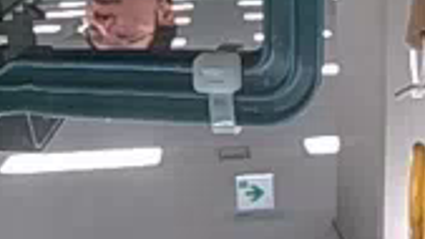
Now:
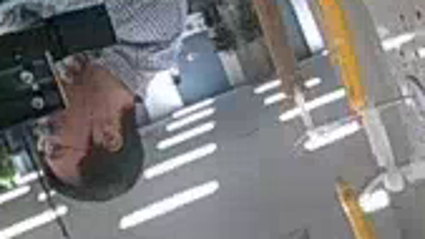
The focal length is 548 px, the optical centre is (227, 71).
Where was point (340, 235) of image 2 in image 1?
[280, 164]
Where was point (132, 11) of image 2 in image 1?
out of view
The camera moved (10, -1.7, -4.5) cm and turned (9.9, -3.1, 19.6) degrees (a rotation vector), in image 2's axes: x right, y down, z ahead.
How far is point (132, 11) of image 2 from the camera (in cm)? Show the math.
Match in image 1: out of view, so can't triangulate
Estimated depth ≈ 116.3 cm
